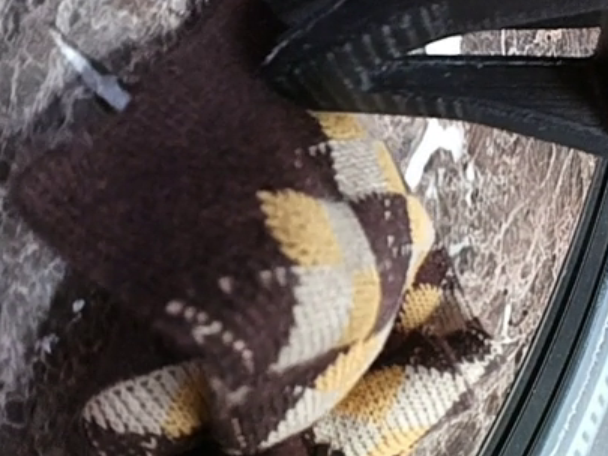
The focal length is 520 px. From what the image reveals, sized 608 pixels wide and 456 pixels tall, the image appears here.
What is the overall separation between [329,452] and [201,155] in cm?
5.7

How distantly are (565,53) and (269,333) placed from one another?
180mm

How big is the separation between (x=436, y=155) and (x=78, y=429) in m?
0.108

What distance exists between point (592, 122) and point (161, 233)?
0.075m

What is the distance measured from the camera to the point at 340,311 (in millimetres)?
81

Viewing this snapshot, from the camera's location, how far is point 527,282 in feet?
0.577

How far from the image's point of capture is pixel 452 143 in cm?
13.9

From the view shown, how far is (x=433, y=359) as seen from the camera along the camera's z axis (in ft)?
0.321

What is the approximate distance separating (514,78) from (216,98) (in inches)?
2.04

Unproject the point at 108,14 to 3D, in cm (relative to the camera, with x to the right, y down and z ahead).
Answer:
(-3.4, -3.7, 8.0)

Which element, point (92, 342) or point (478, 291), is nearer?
point (92, 342)

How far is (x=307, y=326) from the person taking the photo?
0.250 feet

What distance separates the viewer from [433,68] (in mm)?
85

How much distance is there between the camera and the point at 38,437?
3.12 inches

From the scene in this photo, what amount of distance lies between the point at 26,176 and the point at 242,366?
4.5 cm

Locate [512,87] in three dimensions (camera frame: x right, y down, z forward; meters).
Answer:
(0.037, -0.024, 0.083)

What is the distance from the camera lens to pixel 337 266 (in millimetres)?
81

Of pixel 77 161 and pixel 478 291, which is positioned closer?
pixel 77 161

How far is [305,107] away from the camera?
0.092m

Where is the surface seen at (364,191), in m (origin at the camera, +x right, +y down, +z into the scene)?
(0.010, -0.006, 0.089)
